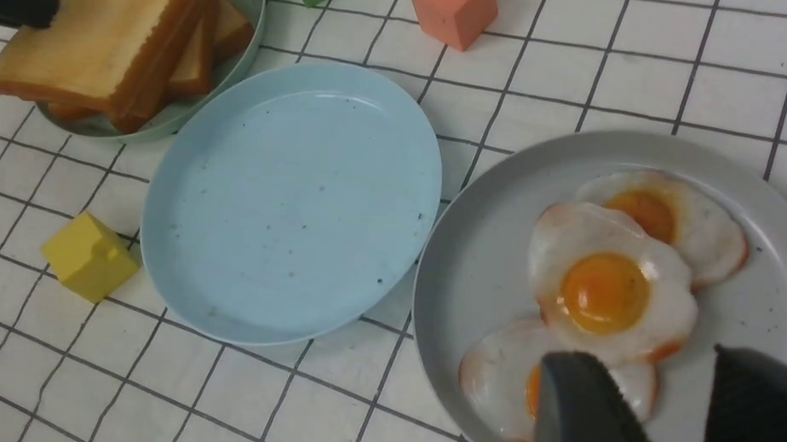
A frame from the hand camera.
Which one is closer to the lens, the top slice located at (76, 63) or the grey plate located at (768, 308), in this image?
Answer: The grey plate.
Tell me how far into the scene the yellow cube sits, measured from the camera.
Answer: 45.2cm.
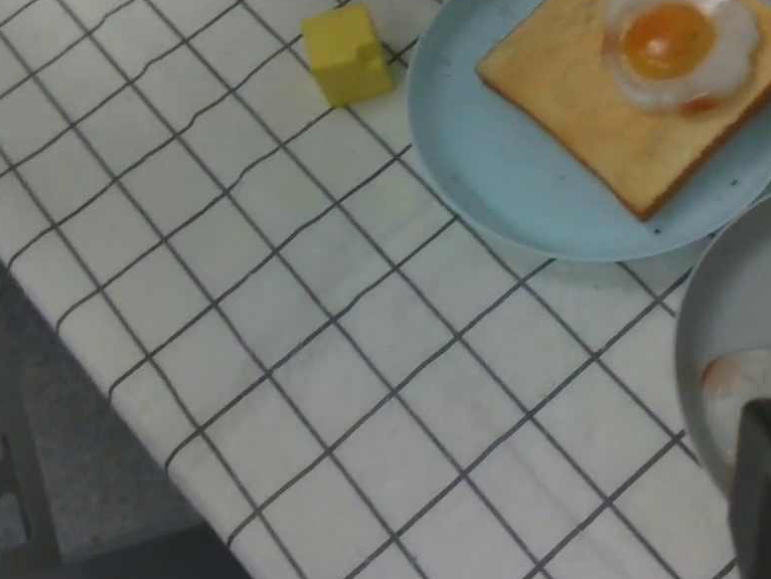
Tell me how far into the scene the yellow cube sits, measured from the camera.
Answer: 45.3cm.
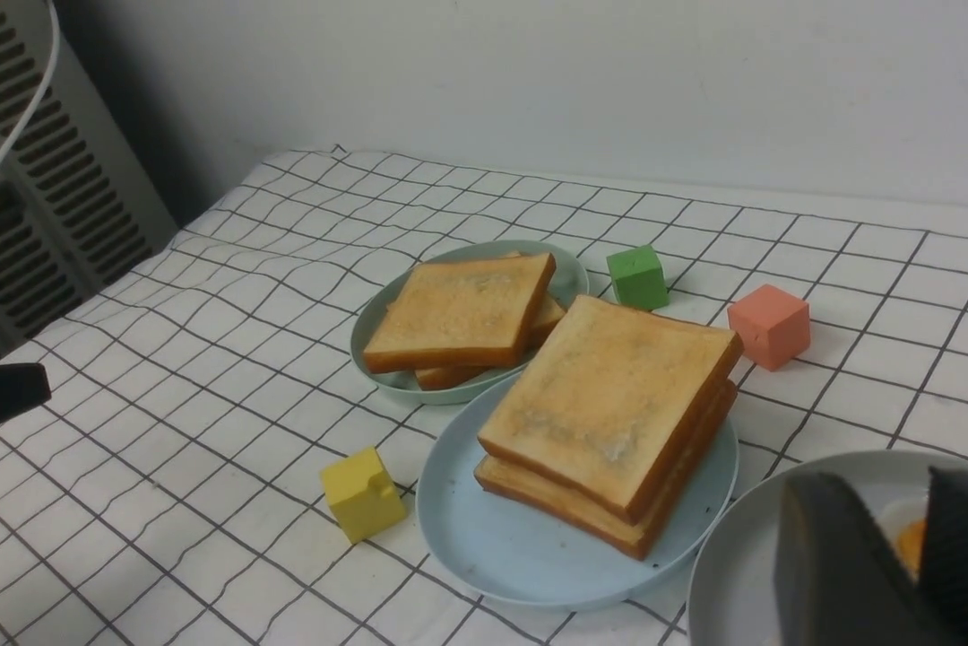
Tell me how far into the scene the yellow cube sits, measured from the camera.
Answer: 46.6cm.
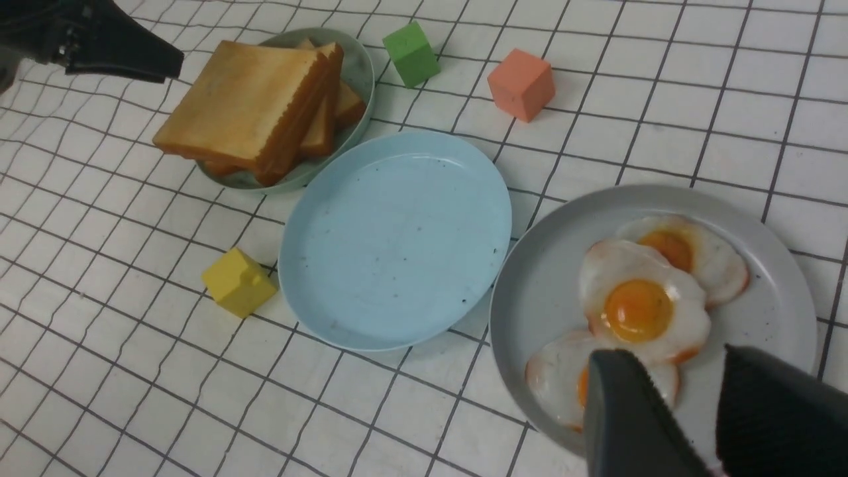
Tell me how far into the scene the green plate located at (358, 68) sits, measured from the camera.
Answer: 55.8cm.
